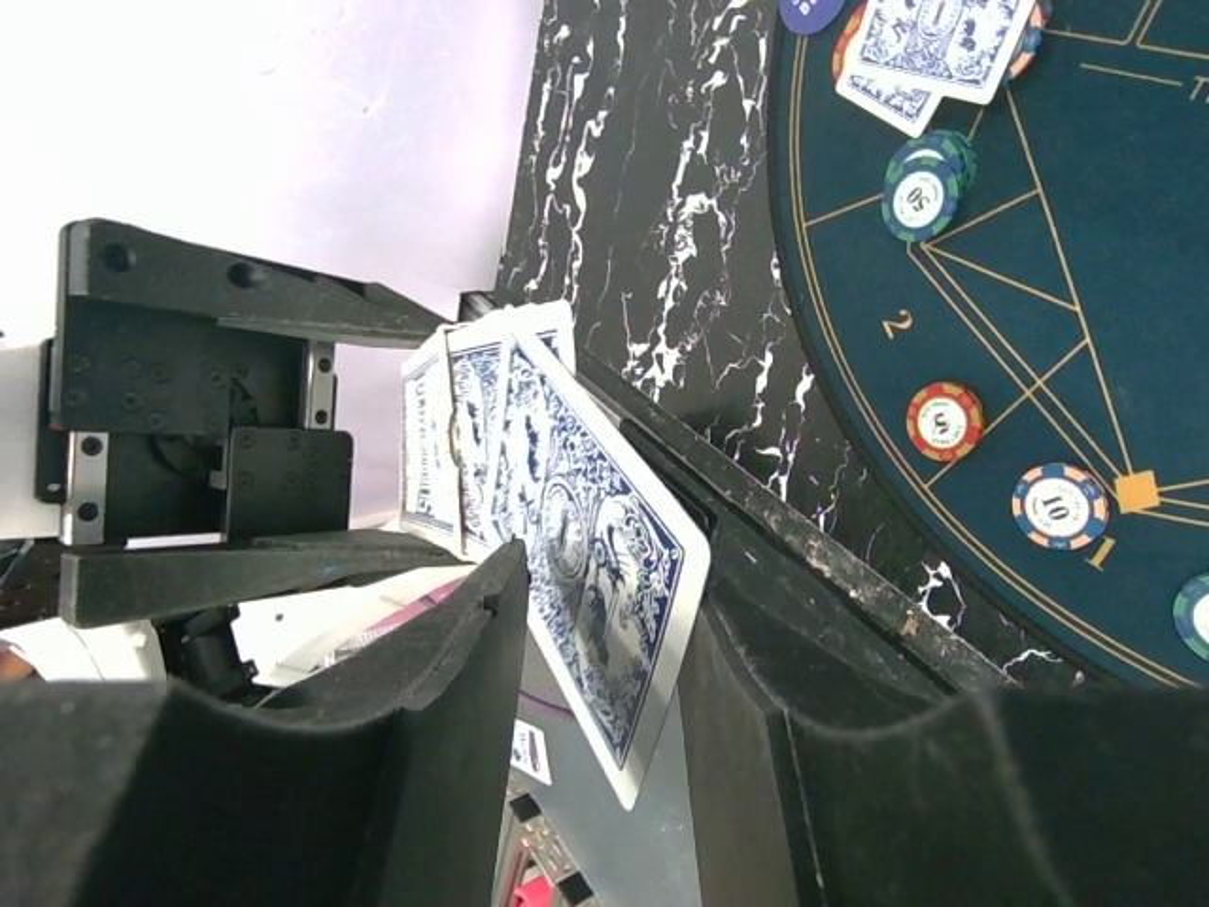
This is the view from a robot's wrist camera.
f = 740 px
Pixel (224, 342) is 330 millimeters above the table.
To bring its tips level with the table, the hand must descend 292 millimeters.
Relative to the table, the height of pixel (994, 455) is 0 millimeters.
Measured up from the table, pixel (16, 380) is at 385 millimeters.
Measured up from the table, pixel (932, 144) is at 18 millimeters.
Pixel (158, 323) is 348 millimeters above the table.
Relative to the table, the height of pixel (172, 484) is 351 millimeters.
